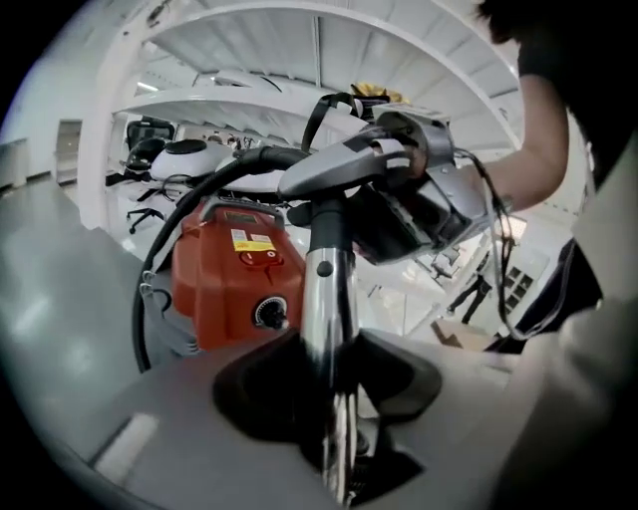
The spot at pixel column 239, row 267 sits 16 cm from the camera.
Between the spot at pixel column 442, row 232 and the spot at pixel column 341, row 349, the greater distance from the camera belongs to the spot at pixel column 442, row 232.
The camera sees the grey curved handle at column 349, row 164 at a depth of 9 cm.
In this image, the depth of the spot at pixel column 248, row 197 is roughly 43 cm.
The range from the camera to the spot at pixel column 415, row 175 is 10 cm.
